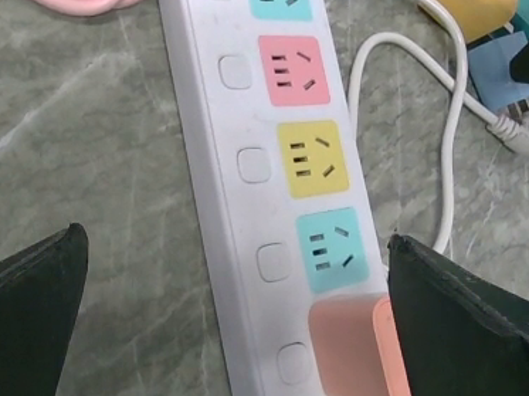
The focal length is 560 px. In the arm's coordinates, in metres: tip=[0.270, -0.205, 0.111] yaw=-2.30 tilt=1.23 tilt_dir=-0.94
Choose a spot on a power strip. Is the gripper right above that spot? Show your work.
Power strip: pixel (282, 206)
Going straight down, the gripper lands at: (126, 278)
Gap right in the picture ~ 0.056 m
Gap up in the picture ~ 0.032 m
Picture right, in the arm's axes = (cos(yaw), sin(yaw)) = (cos(-2.30), sin(-2.30)) = (-0.666, -0.746)
Picture up, in the arm's axes = (-sin(yaw), cos(yaw)) = (0.746, -0.666)
Move = gap right * picture right + gap up * picture up = 0.056 * (-0.666, -0.746) + 0.032 * (0.746, -0.666) = (-0.013, -0.063) m
New position = tip + move = (0.270, -0.205) + (-0.013, -0.063) = (0.257, -0.268) m
Length of the move = sqrt((-0.013)**2 + (-0.063)**2) = 0.064 m
Lined up (within 0.02 m)? 0.064 >= 0.02, so no
